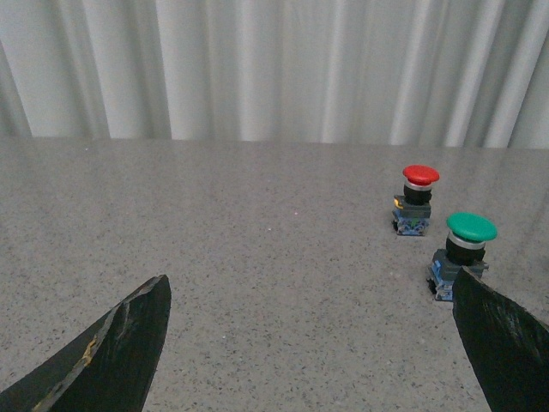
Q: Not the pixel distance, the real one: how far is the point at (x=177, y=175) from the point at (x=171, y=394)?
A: 0.375 meters
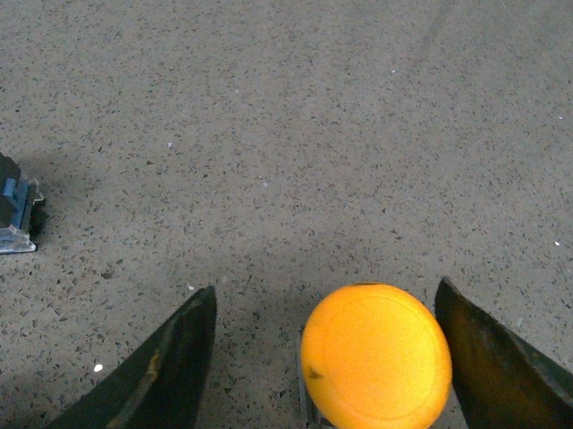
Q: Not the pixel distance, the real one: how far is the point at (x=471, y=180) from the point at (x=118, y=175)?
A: 0.210 meters
